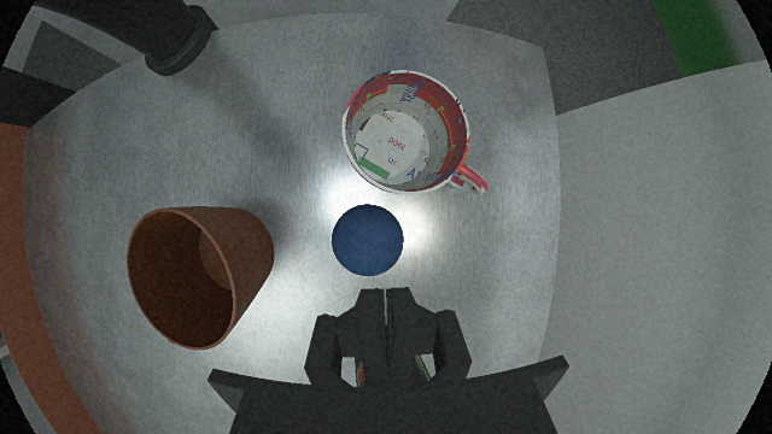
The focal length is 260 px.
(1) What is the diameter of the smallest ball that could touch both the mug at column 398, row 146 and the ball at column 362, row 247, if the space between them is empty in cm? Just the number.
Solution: 1.3
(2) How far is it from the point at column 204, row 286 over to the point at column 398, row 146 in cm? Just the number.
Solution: 22.0
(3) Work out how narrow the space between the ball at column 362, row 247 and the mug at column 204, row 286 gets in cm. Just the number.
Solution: 5.5
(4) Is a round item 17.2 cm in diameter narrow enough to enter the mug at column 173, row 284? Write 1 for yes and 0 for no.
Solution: 0
